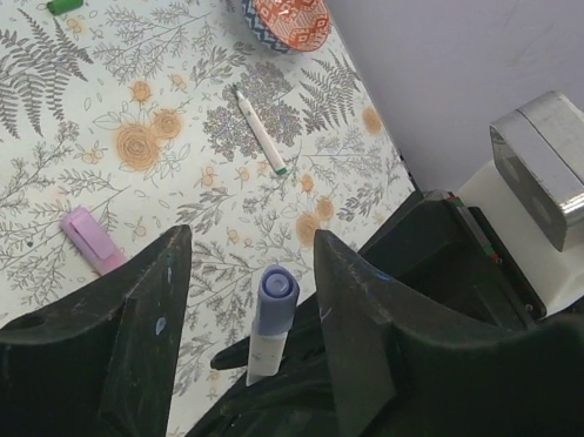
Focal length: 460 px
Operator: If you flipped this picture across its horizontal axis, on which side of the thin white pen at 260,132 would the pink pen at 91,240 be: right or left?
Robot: Left
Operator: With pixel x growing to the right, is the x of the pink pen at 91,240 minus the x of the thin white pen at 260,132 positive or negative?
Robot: Negative
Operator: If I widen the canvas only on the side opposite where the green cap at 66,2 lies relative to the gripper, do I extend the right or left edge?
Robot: Right
